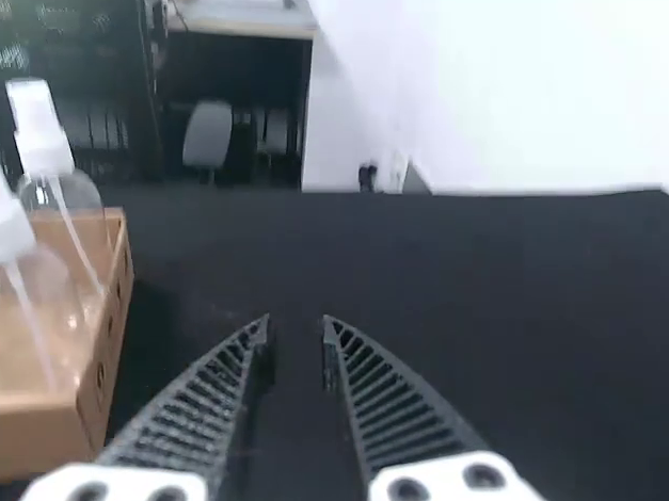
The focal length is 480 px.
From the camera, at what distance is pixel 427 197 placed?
0.442 metres

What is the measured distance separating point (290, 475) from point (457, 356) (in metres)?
0.119

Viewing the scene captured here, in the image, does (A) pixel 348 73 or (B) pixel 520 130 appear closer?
(B) pixel 520 130

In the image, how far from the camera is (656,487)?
0.746 ft

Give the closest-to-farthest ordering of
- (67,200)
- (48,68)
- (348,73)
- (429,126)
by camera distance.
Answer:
(67,200) < (48,68) < (429,126) < (348,73)

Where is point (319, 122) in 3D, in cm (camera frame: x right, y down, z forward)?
(-5.0, -43.0, 161.5)

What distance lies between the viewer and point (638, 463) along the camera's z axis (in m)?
0.238

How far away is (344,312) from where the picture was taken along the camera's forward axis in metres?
0.312

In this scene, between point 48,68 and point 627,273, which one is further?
point 48,68

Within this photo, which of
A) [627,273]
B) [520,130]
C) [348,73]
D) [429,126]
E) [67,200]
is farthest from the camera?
[348,73]

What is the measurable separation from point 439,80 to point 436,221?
70.4cm

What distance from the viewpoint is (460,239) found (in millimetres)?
388

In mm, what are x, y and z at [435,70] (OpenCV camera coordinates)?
(213, -379, 1021)

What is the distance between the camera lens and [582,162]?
0.652 metres

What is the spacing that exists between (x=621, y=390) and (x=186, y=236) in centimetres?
30.5

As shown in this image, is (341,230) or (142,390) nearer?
(142,390)

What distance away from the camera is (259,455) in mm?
231

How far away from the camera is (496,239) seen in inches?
15.40

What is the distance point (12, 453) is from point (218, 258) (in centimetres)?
17.4

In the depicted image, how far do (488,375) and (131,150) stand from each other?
1.889 feet

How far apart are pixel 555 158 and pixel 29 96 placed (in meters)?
0.663

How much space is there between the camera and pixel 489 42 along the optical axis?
2.735 ft

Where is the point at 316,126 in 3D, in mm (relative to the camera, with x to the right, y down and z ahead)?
(-61, -418, 1623)
